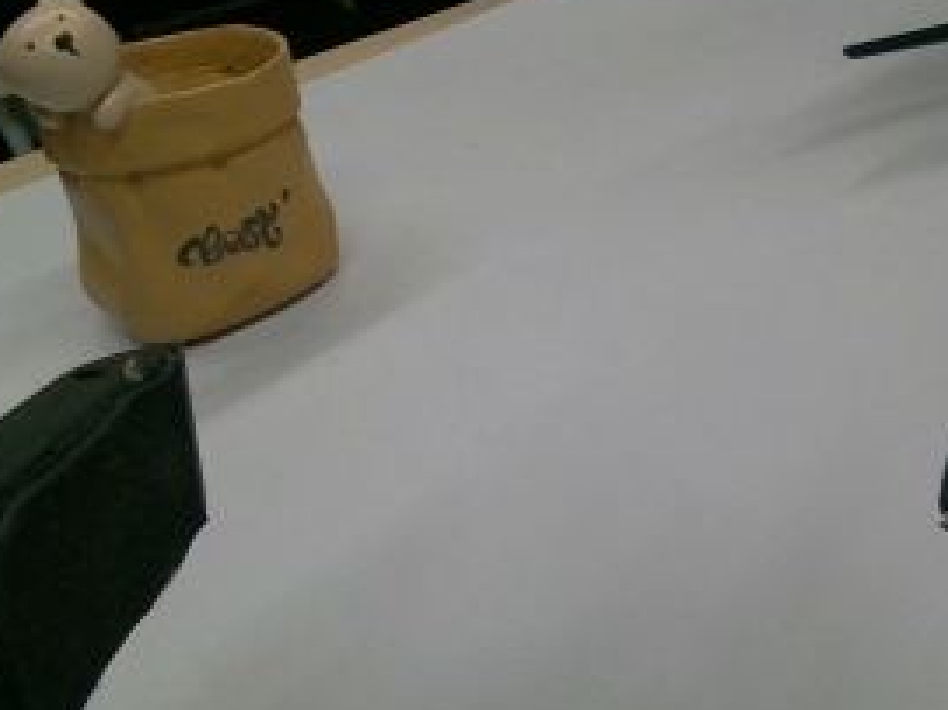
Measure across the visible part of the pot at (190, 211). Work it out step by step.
Actual span ~ 9.3 cm
Edge pixels: (107, 21), (265, 314)
Span in the image = sqrt((265 - 107)**2 + (314 - 21)**2) = 333 px
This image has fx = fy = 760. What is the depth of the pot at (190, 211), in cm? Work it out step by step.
Distance = focal length * actual span / span in the image = 760 * 9.3 / 333 = 21.2 cm
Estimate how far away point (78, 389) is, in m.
0.077
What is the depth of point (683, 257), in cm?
26.4
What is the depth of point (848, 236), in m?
0.266
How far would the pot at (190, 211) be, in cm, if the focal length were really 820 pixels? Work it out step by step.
Distance = focal length * actual span / span in the image = 820 * 9.3 / 333 = 22.9 cm
